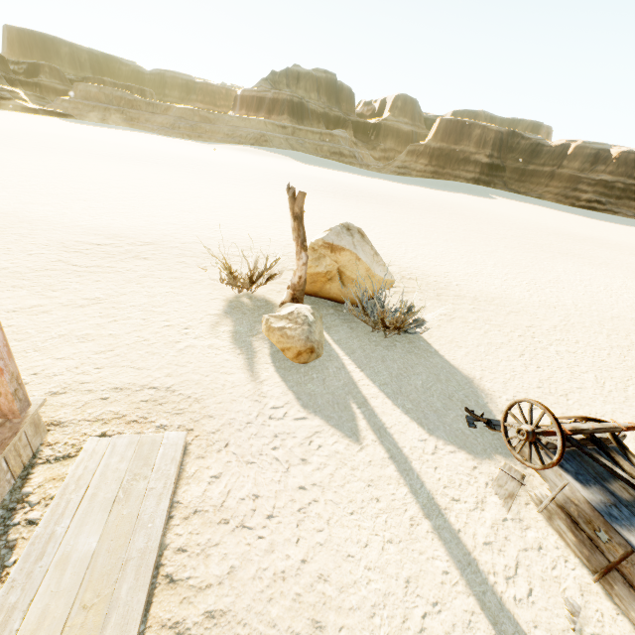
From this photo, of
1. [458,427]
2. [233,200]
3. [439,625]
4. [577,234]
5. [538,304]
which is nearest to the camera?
[439,625]

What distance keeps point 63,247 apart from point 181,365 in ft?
19.1

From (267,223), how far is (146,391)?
10.5 metres

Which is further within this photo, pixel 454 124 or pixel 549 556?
pixel 454 124

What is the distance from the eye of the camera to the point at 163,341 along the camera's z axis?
197 inches

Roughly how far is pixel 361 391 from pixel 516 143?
330ft

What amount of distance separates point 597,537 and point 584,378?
4.11 meters

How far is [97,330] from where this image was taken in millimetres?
4988

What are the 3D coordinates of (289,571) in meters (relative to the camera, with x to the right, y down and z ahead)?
(-0.23, 2.04, 2.56)

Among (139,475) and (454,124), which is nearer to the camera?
(139,475)

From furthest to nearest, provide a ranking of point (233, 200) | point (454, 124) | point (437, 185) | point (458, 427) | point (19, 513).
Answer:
point (454, 124) > point (437, 185) > point (233, 200) > point (458, 427) > point (19, 513)

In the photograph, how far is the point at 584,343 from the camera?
7410 millimetres

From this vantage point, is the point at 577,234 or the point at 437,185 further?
the point at 437,185

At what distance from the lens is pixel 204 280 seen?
7309mm

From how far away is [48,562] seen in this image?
92.6 inches

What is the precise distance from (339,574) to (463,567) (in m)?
1.12

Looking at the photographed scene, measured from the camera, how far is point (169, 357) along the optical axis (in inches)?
184

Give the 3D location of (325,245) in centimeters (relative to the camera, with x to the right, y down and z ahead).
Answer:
(18, -152, 669)

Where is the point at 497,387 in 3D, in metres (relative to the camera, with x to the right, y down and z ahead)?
(3.00, 1.17, 5.29)

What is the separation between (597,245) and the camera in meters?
23.5

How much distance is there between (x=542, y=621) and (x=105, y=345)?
574 centimetres

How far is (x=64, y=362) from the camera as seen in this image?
4.26 meters

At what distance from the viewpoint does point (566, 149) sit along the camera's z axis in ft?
238
